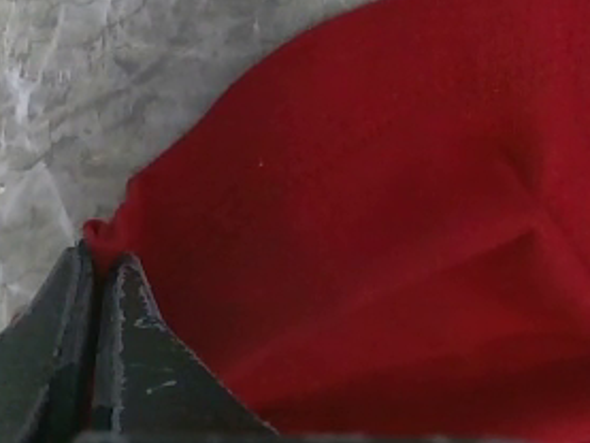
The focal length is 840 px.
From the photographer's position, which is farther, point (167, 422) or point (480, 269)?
point (480, 269)

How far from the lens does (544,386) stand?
201mm

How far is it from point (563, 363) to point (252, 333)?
0.237 feet

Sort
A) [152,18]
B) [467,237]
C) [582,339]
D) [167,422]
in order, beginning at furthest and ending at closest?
[582,339]
[467,237]
[152,18]
[167,422]

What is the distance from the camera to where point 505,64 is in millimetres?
178

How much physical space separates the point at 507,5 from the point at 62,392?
0.421 ft

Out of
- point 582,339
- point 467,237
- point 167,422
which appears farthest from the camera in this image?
point 582,339

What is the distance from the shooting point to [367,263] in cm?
18.0

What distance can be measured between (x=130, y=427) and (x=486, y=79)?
0.413 feet

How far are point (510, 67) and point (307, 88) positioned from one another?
0.137ft

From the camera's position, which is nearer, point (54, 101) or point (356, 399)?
point (54, 101)

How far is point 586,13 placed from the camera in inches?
7.07

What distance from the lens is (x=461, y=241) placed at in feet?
0.596

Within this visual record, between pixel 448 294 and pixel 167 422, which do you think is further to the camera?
pixel 448 294

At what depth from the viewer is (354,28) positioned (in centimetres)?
16.9

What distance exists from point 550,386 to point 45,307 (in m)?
0.131

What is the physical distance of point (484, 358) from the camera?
199 mm

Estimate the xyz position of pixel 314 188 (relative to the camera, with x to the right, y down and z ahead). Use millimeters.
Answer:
(3, -7, 176)

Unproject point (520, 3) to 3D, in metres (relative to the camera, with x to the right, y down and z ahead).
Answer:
(0.045, -0.044, 0.176)

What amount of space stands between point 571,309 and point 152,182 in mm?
96

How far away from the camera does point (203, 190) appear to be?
17.3 centimetres

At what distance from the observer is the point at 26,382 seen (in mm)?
84

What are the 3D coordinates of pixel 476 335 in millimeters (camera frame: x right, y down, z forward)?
(39, 25, 196)
